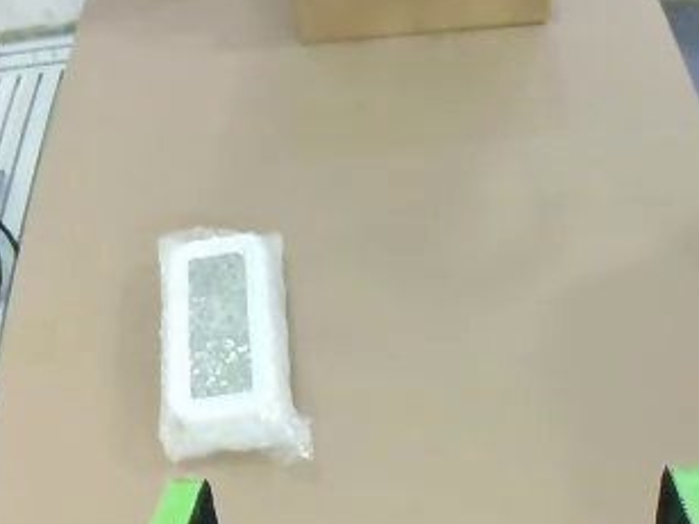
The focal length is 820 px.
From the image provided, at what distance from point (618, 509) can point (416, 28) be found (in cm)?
47.5

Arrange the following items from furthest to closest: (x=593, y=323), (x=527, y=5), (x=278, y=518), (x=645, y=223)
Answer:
(x=527, y=5), (x=645, y=223), (x=593, y=323), (x=278, y=518)

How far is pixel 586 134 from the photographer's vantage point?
2.238ft

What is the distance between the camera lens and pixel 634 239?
0.621 meters

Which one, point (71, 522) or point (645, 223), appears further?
point (645, 223)

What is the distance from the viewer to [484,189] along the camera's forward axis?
2.158 ft

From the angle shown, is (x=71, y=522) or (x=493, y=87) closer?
(x=71, y=522)

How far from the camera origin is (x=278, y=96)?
2.399 ft

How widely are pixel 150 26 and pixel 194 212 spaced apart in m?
0.250

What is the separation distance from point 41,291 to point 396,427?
304mm

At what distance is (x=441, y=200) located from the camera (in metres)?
0.653

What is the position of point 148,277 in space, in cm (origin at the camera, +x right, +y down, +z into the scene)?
(-15.7, 1.2, 63.5)

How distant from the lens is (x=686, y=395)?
54.4cm

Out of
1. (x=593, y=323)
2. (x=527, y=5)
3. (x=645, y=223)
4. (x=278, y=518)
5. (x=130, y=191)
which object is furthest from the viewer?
(x=527, y=5)

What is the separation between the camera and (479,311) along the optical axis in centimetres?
59.7

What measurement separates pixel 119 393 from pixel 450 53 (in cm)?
42.1

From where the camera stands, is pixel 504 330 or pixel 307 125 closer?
pixel 504 330

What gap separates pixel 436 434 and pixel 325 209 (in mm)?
207

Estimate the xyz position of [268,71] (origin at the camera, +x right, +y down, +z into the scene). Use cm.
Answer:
(-7.6, -17.5, 75.1)

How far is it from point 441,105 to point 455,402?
0.913 ft

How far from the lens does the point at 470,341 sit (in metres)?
0.583

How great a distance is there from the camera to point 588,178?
2.151 ft

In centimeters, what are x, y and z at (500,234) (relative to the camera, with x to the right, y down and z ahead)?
(11.6, -2.1, 63.3)
